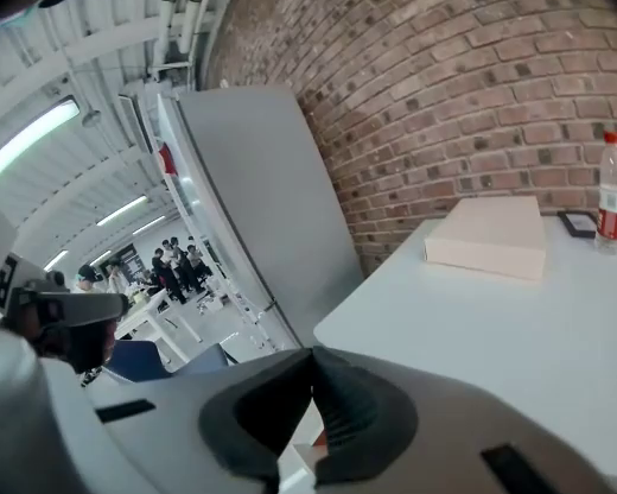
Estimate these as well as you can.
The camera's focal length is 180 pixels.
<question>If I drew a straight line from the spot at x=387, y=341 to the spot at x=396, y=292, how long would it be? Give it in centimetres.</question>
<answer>12.0 cm</answer>
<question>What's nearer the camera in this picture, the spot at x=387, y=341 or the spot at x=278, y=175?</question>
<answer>The spot at x=387, y=341</answer>
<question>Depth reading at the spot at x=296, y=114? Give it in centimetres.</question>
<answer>69.7 cm</answer>
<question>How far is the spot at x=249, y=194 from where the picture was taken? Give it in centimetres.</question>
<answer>59.7 cm</answer>
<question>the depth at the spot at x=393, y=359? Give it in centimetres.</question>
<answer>22.9 cm</answer>
